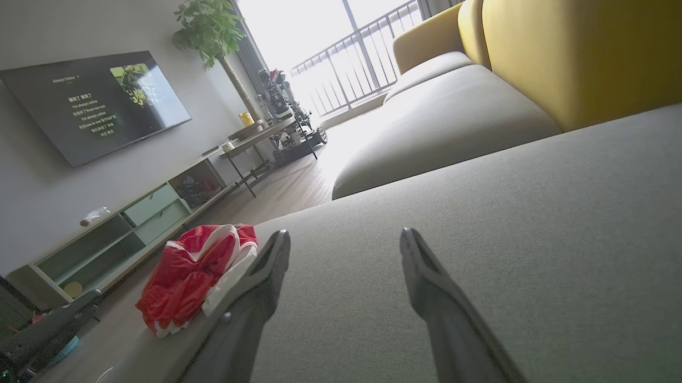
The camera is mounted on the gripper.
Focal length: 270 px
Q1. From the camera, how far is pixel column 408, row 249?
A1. 9.4 cm

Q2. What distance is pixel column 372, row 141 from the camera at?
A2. 90.0 cm

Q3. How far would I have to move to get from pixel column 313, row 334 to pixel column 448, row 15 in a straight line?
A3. 291.5 cm

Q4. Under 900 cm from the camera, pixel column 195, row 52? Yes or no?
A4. yes

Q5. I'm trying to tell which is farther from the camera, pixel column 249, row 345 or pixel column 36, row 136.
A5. pixel column 36, row 136

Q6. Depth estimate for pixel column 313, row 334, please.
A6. 27.3 cm

